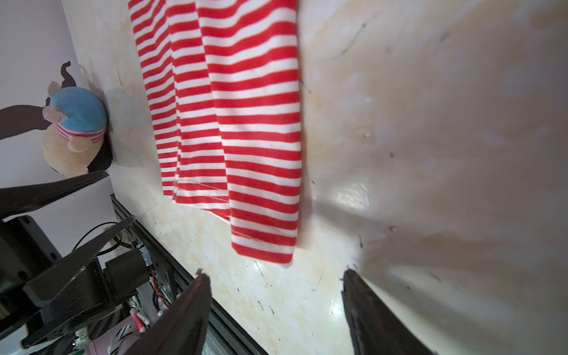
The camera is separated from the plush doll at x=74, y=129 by 345 millimetres.
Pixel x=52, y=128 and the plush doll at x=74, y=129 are 61 millimetres apart.
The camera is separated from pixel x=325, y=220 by 110 millimetres.
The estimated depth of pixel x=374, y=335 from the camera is 65 millimetres.
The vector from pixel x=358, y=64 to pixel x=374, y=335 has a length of 92 millimetres.
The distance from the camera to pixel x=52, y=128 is 363 millimetres.
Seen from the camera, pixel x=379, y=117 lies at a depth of 81 millimetres.
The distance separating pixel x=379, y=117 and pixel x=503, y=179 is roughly 42 millimetres.
